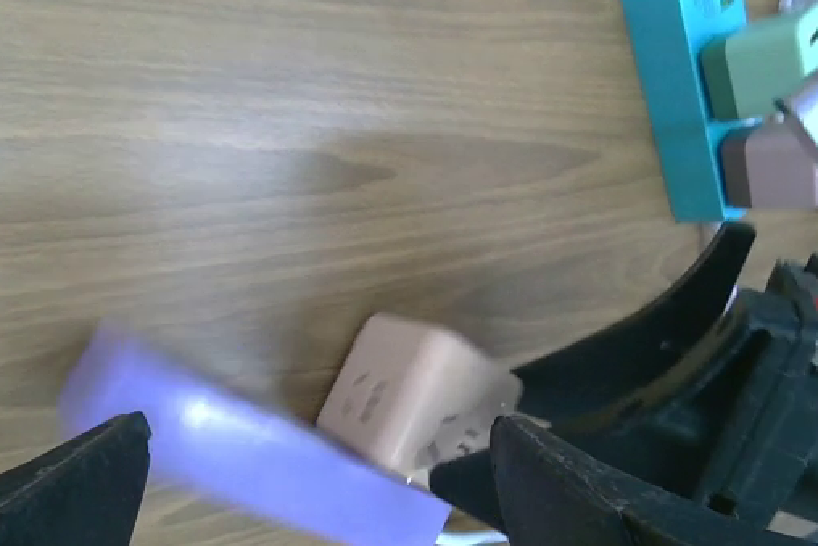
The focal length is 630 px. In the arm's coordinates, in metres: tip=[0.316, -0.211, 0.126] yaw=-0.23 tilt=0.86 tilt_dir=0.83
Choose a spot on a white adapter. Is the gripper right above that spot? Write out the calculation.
White adapter: pixel (416, 398)
Where the gripper would land: (187, 360)
Gap right in the picture ~ 0.070 m
Gap up in the picture ~ -0.012 m
Picture right, in the arm's axes = (cos(yaw), sin(yaw)) = (cos(-0.23), sin(-0.23)) = (0.974, -0.228)
Picture up, in the arm's axes = (-sin(yaw), cos(yaw)) = (0.228, 0.974)
Move = gap right * picture right + gap up * picture up = 0.070 * (0.974, -0.228) + (-0.012) * (0.228, 0.974) = (0.065, -0.028) m
Goal = tip + move = (0.316, -0.211) + (0.065, -0.028) = (0.381, -0.239) m
Distance to move = sqrt(0.065**2 + (-0.028)**2) = 0.071 m
Lined up (within 0.02 m)? 0.071 >= 0.02, so no
